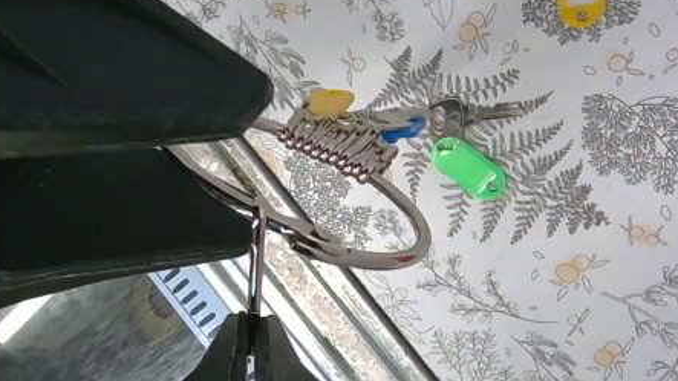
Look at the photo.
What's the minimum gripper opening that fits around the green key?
0.021 meters
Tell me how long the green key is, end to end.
0.050 meters
